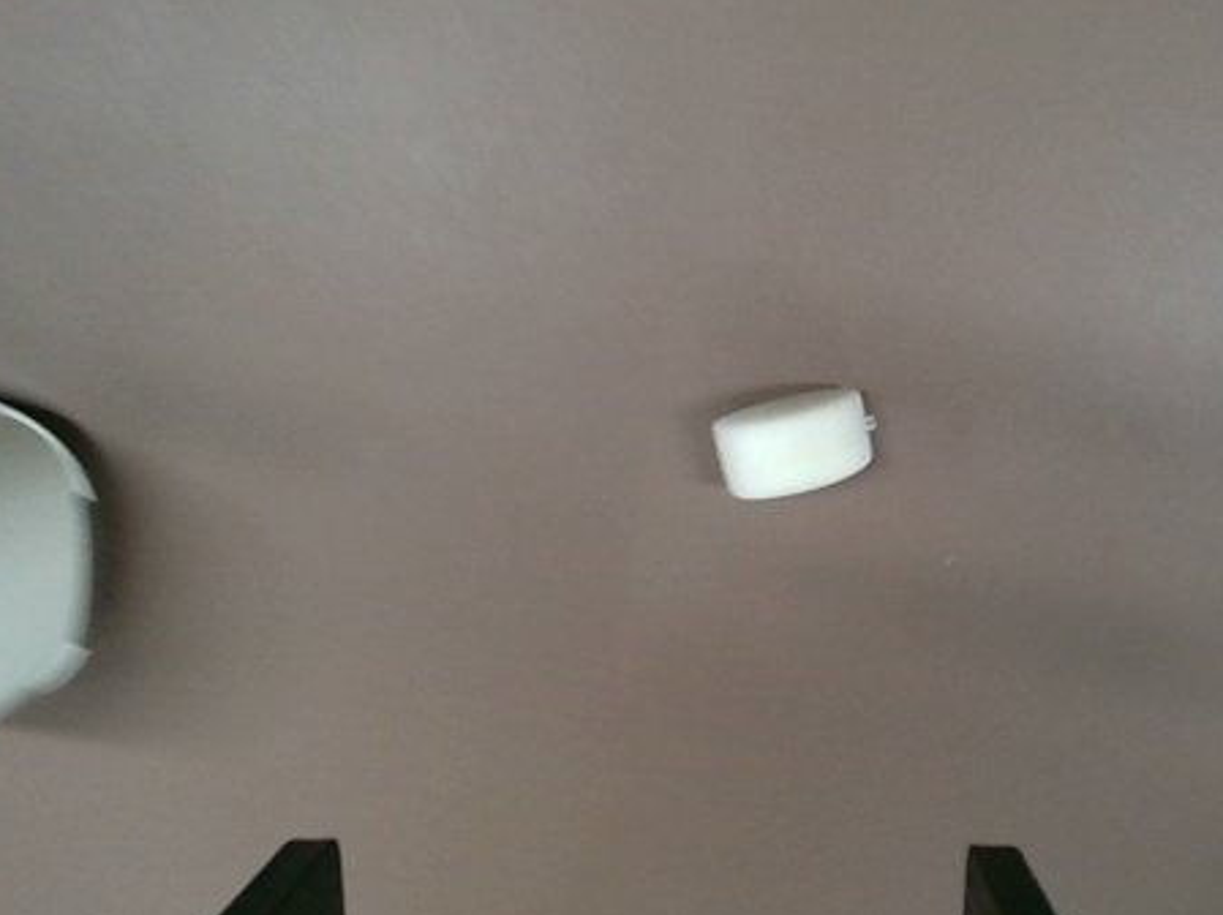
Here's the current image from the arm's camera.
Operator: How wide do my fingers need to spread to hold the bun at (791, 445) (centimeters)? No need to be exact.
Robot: Best guess: 4 cm.
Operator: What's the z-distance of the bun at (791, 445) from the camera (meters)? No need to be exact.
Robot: It's 0.43 m away.
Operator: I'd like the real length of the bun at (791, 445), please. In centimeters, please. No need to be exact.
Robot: around 7 cm
